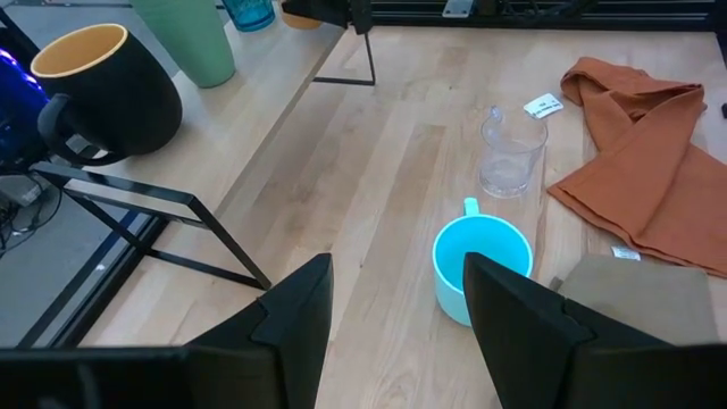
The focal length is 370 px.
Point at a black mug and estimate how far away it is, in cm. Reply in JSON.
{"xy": [115, 103], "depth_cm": 33.1}
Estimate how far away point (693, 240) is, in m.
0.390
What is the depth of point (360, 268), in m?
0.438
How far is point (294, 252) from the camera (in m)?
0.466
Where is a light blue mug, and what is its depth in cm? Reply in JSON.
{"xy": [478, 233], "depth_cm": 36.2}
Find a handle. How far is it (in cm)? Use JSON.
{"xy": [51, 113], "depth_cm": 31.1}
